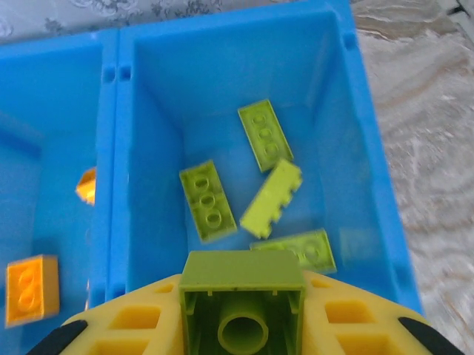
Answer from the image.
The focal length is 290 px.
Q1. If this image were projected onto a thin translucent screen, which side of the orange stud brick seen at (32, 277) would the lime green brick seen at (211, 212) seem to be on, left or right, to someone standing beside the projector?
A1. Right

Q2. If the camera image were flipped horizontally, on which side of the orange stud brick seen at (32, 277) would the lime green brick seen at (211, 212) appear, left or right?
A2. Left

